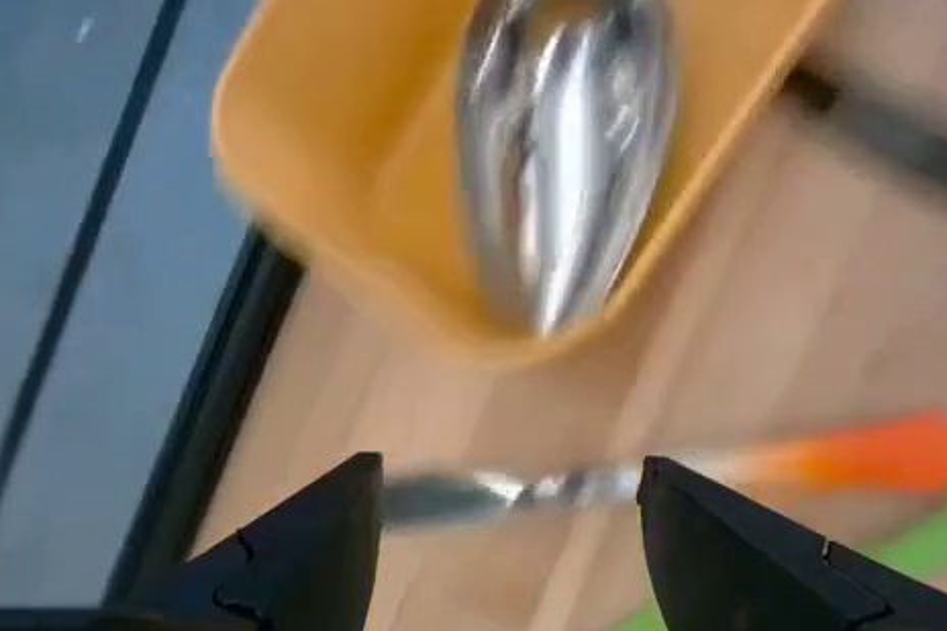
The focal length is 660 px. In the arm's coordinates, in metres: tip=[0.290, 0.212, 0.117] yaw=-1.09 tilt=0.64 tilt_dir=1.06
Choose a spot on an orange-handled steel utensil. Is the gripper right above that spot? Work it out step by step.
Orange-handled steel utensil: pixel (870, 454)
Going straight down, the gripper lands at: (622, 483)
Offset right in the image ≈ 0.074 m
Offset up in the image ≈ 0.009 m
Image right, in the arm's axes = (cos(yaw), sin(yaw)) = (cos(-1.09), sin(-1.09)) = (0.462, -0.887)
Image up, in the arm's axes = (-sin(yaw), cos(yaw)) = (0.887, 0.462)
Move = offset right · image right + offset up · image up = 0.074 · (0.462, -0.887) + 0.009 · (0.887, 0.462) = (0.042, -0.061) m
Goal = tip + move = (0.290, 0.212) + (0.042, -0.061) = (0.332, 0.151) m
Distance to move = √(0.042² + (-0.061)²) = 0.074 m
Lined up (within 0.02 m)? 0.074 ≥ 0.02, so no
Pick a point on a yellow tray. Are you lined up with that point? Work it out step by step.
Yellow tray: pixel (399, 219)
Going straight down, the gripper lands at: (622, 483)
Offset right in the image ≈ -0.080 m
Offset up in the image ≈ 0.105 m
Image right, in the arm's axes = (cos(yaw), sin(yaw)) = (cos(-1.09), sin(-1.09)) = (0.462, -0.887)
Image up, in the arm's axes = (-sin(yaw), cos(yaw)) = (0.887, 0.462)
Move = offset right · image right + offset up · image up = -0.080 · (0.462, -0.887) + 0.105 · (0.887, 0.462) = (0.056, 0.119) m
Goal = tip + move = (0.290, 0.212) + (0.056, 0.119) = (0.346, 0.331) m
Distance to move = √(0.056² + 0.119²) = 0.132 m
Lined up (within 0.02 m)? 0.132 ≥ 0.02, so no
